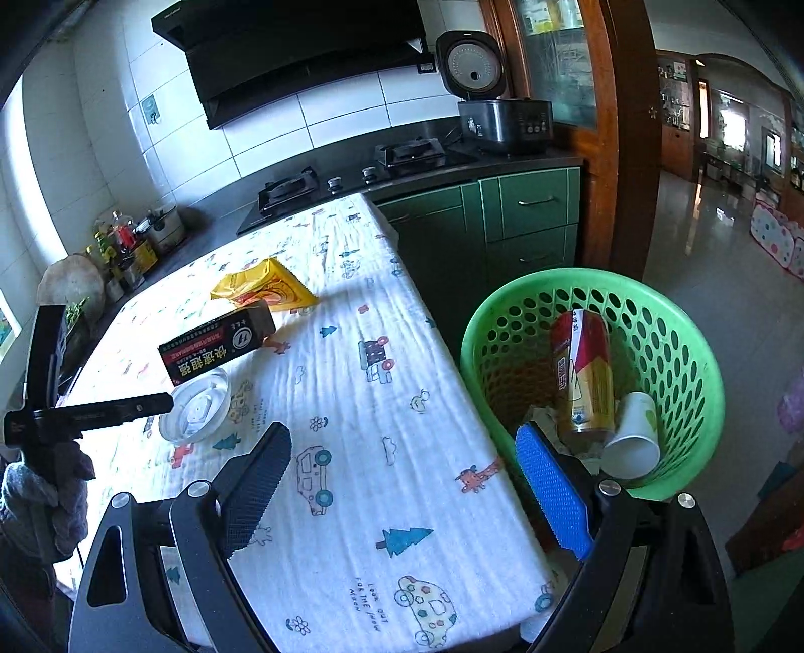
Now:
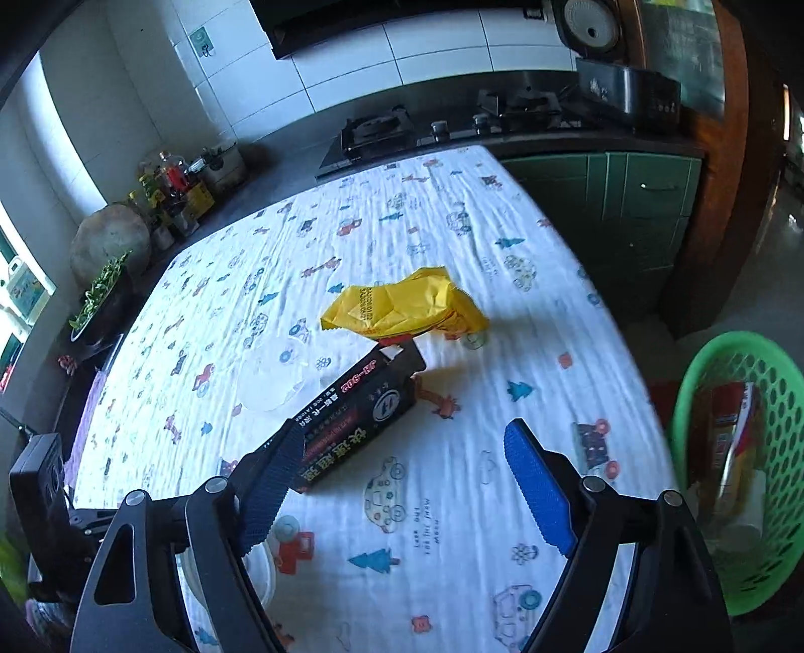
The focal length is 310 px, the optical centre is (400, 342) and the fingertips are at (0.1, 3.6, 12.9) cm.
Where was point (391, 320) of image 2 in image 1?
[244, 285]
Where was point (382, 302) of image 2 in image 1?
[241, 278]
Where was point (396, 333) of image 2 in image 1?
[245, 292]
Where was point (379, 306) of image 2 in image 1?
[239, 280]
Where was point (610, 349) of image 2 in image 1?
[400, 297]
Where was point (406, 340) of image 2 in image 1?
[255, 299]
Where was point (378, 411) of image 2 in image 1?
[236, 339]
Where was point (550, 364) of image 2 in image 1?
[352, 313]
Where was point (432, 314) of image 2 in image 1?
[263, 277]
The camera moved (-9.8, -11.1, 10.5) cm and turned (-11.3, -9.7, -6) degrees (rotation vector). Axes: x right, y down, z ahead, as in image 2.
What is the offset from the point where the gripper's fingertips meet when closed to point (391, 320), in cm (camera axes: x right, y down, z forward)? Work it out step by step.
Same point in image 1: (244, 285)
Lens distortion: too large to triangulate
Depth ≈ 18.9 cm
Right of the camera = (x - centre x) × depth / focal length = (391 - 400) × 18.9 / 310 = -0.5 cm
Down from the camera = (y - centre y) × depth / focal length = (320 - 342) × 18.9 / 310 = -1.3 cm
From the fingertips = (right, down, depth) - fingertips = (-0.5, -1.3, 18.9) - (0.1, 3.6, 12.9) = (-0.6, -4.9, 6.0) cm
Between the fingers? no
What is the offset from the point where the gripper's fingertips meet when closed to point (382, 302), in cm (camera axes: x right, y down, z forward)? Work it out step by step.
Same point in image 1: (241, 278)
Lens distortion: too large to triangulate
Depth ≈ 19.3 cm
Right of the camera = (x - centre x) × depth / focal length = (382 - 400) × 19.3 / 310 = -1.1 cm
Down from the camera = (y - centre y) × depth / focal length = (302 - 342) × 19.3 / 310 = -2.5 cm
From the fingertips = (right, down, depth) - fingertips = (-1.1, -2.5, 19.3) - (0.1, 3.6, 12.9) = (-1.2, -6.1, 6.4) cm
Between the fingers? no
